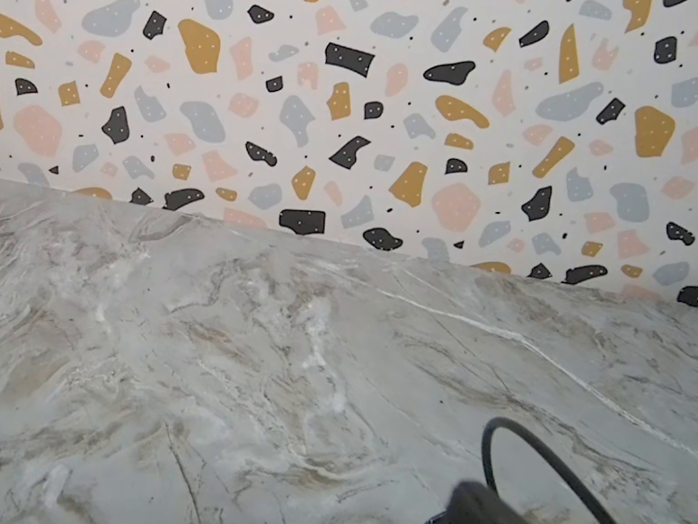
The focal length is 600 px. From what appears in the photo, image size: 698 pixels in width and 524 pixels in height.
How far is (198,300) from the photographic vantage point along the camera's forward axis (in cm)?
58.3

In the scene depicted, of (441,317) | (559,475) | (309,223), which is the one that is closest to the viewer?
(559,475)

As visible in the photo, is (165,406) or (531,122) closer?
(165,406)

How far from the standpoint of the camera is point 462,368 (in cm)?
65.5

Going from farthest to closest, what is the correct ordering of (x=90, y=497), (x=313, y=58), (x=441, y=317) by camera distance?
(x=441, y=317) → (x=313, y=58) → (x=90, y=497)

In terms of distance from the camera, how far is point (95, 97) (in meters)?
0.612

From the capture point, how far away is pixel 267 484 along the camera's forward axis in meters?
0.464

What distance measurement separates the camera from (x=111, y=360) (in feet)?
1.596

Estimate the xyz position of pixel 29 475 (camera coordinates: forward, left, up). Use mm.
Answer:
(384, 214, -139)

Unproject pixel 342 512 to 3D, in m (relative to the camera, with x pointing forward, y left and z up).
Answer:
(0.475, 0.012, -0.165)

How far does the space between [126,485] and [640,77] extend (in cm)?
64.5

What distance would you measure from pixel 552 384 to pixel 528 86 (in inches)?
11.18

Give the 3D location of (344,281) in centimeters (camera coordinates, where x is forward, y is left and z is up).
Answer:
(69.6, 1.2, -1.9)

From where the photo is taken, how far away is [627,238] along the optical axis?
0.866m

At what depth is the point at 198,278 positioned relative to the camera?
611 millimetres

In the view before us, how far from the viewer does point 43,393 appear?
43.4 cm

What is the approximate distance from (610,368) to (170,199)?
0.483 meters

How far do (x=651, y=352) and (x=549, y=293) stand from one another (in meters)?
0.103

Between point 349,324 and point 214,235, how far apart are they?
0.170m

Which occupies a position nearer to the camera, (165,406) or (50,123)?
(165,406)

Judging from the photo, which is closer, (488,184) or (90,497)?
(90,497)

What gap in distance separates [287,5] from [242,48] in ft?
0.201

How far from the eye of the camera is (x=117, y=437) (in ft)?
1.430
